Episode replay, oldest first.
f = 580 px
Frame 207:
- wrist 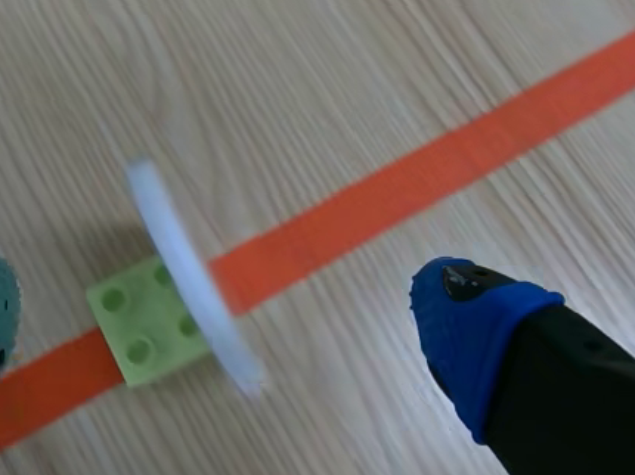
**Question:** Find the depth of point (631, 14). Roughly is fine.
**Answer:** about 24cm

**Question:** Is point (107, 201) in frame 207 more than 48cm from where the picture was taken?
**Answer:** no

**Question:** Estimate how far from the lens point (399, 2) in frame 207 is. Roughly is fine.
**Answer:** about 23cm

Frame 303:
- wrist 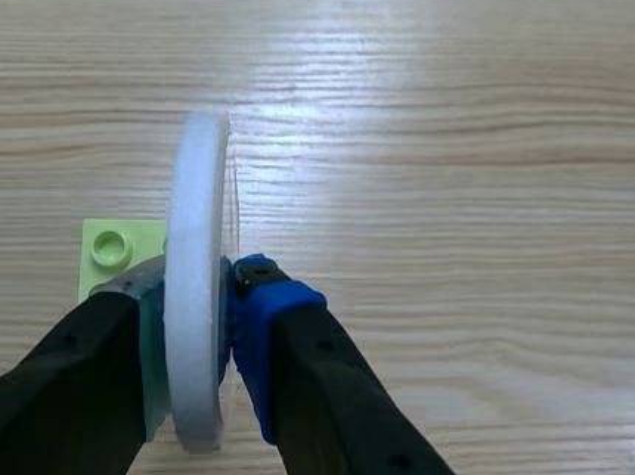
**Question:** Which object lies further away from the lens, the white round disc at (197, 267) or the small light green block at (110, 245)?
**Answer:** the small light green block

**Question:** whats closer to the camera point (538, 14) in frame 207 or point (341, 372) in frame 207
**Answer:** point (341, 372) in frame 207

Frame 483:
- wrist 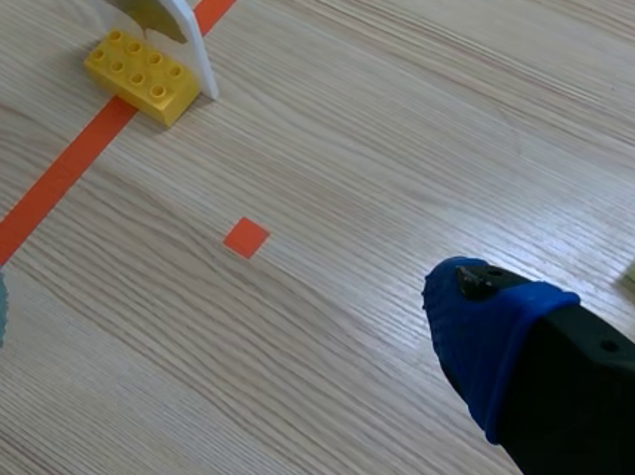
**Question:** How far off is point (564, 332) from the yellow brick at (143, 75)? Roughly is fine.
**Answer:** about 31cm

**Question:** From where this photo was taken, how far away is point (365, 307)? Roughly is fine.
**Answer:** about 32cm

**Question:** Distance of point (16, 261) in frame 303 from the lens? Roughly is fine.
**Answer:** about 19cm

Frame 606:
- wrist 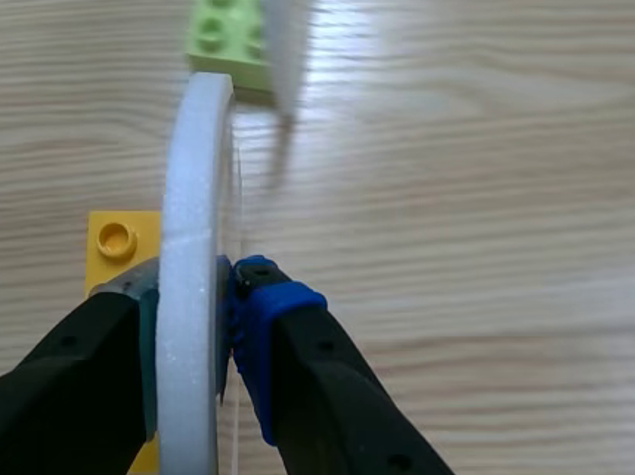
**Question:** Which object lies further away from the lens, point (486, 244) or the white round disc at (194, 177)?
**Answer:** point (486, 244)

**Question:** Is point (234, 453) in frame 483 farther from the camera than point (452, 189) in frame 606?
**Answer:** yes

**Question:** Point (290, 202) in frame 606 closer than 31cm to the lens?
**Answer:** yes

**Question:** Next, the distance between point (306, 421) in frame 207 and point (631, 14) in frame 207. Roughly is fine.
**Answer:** about 20cm

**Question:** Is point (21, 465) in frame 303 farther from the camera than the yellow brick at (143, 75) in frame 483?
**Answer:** no

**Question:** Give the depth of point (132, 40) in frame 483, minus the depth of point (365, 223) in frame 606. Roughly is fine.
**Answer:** 14cm

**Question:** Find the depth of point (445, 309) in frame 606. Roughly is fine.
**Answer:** about 21cm

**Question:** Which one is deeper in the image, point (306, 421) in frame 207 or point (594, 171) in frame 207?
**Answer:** point (594, 171) in frame 207

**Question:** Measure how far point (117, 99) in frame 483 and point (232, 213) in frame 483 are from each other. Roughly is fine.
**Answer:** about 11cm

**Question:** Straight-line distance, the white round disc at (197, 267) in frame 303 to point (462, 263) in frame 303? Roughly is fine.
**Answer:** about 14cm

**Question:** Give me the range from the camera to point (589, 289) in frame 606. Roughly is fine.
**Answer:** about 21cm

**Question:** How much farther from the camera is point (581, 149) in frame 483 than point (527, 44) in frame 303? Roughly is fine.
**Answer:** 12cm

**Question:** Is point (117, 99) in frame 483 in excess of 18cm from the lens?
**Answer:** yes

